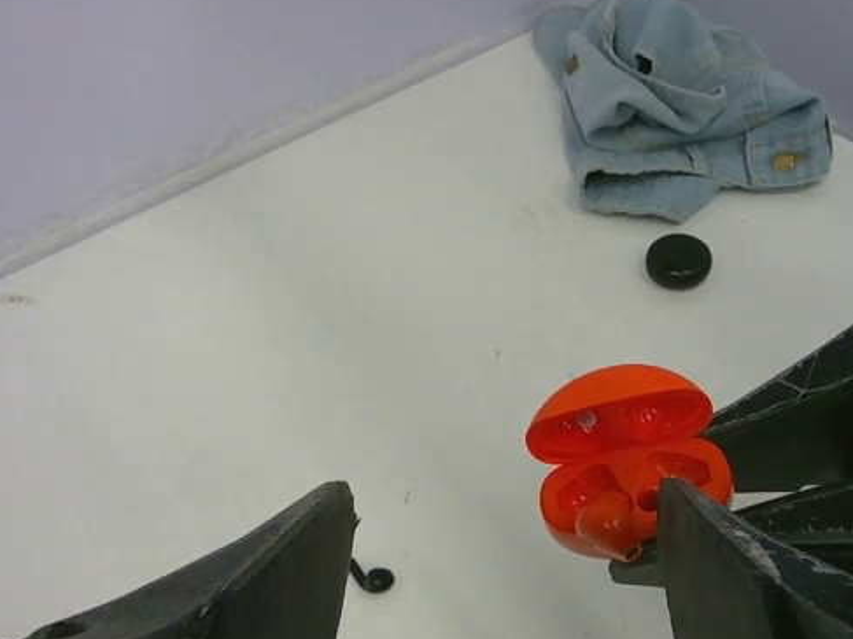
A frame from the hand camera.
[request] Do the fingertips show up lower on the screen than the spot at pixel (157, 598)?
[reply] No.
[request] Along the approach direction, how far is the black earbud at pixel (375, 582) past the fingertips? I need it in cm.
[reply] Approx. 9.1 cm.
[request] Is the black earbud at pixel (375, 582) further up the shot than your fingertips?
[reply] No.
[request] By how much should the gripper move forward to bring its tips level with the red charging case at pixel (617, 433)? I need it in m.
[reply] Roughly 0.024 m.
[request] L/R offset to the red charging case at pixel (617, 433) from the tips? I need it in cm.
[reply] Should be 2.9 cm right.
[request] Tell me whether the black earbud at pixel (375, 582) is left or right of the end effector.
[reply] Hmm, left.
